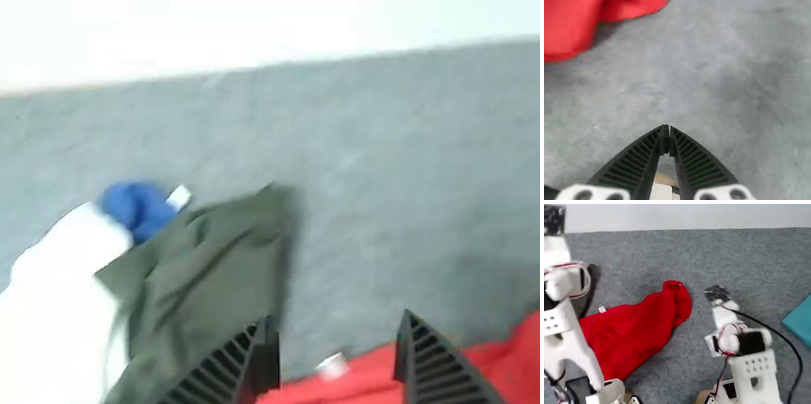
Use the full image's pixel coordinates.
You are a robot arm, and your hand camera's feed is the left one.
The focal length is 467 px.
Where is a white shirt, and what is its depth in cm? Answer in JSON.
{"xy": [49, 311], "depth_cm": 34.8}
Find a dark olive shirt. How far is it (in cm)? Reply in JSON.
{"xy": [199, 280], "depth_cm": 34.1}
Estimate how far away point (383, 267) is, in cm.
36.5
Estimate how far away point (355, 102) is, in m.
0.428
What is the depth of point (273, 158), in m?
0.418
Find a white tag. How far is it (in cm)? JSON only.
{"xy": [331, 366], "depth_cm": 33.8}
